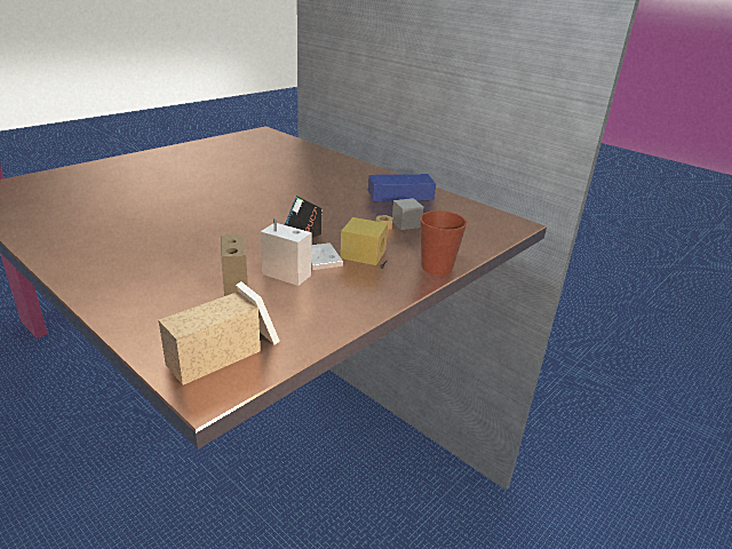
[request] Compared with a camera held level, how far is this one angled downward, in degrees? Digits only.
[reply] 30
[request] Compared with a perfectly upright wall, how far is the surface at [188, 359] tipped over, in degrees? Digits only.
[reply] 0
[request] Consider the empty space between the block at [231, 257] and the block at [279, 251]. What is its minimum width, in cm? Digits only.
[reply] 2.6
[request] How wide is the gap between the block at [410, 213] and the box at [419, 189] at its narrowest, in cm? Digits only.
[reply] 9.2
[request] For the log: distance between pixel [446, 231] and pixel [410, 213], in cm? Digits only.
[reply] 20.0
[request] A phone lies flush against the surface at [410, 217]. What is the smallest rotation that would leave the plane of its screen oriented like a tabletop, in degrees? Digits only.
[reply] 90
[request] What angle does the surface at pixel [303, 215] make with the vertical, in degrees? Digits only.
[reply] 29
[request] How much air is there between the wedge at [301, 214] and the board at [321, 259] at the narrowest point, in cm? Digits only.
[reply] 4.4
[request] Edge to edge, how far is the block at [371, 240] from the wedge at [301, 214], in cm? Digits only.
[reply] 6.6
